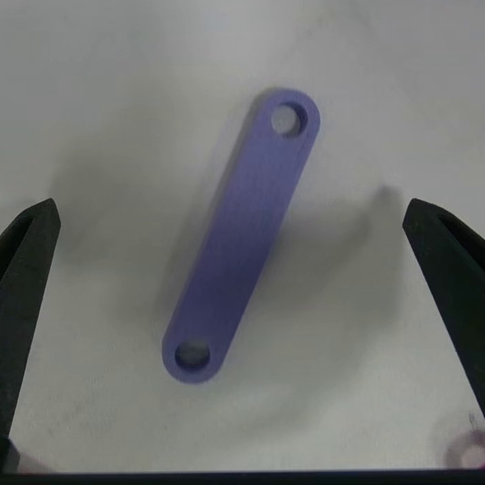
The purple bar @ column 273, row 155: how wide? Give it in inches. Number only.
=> 0.7
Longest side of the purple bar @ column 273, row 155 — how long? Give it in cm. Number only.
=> 8.8
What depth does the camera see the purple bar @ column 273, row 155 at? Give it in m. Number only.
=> 0.125
